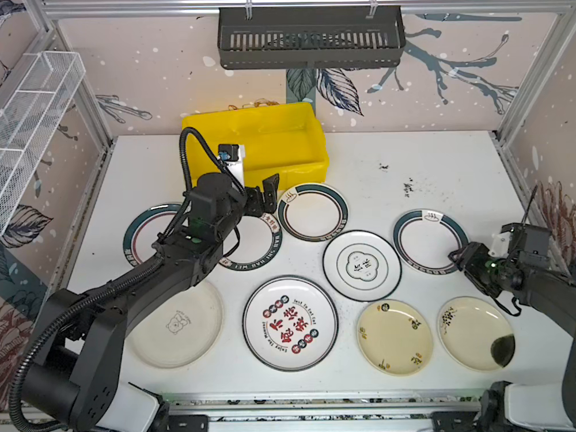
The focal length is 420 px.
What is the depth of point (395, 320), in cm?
88.5
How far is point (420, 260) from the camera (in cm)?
97.7
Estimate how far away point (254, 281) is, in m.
0.94
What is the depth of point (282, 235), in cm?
100.9
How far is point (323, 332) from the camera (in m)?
0.87
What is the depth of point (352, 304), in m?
0.91
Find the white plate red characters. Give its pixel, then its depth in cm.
(290, 323), 88.0 cm
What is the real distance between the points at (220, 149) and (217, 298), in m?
0.34
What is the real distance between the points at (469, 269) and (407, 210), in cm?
26.3
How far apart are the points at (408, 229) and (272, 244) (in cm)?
33.6
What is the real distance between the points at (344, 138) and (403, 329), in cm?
57.6
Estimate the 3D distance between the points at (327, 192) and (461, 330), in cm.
44.6
